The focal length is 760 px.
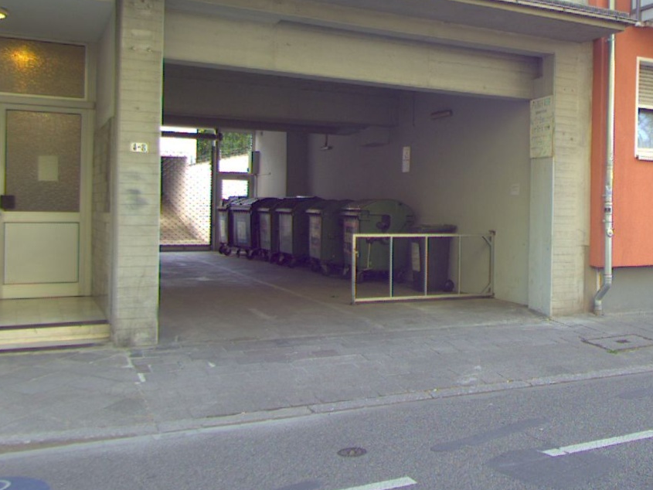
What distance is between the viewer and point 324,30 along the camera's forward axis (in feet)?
29.8

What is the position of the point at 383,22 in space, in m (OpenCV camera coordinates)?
(0.67, -2.49, 8.79)

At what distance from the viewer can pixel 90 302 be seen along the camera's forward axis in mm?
9820

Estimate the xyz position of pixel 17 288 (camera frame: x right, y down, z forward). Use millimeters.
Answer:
(-3613, 483, 10013)

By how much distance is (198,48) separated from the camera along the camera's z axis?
8619 mm

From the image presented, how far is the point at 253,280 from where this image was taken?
1276 centimetres

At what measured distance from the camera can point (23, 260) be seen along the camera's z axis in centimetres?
1006

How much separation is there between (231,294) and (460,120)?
4429 millimetres

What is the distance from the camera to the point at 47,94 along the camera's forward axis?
998cm

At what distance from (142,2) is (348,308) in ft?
13.8

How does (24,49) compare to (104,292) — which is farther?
(24,49)

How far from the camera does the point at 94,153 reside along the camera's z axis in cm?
1018

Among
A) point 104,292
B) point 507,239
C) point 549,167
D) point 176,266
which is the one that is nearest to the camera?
point 104,292

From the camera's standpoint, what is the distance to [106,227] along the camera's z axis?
8.13 metres

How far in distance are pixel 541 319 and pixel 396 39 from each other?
3.82 meters

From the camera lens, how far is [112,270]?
7.95 metres

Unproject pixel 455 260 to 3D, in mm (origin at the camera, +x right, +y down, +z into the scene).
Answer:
(1922, 228, 11210)

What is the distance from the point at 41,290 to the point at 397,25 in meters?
5.34

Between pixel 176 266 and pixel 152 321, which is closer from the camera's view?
pixel 152 321

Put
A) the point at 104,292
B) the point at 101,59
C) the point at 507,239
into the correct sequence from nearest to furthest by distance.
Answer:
the point at 104,292, the point at 101,59, the point at 507,239

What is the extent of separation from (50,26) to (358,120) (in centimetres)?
665

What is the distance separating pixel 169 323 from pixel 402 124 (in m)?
6.96

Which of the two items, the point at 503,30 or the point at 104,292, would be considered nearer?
the point at 104,292
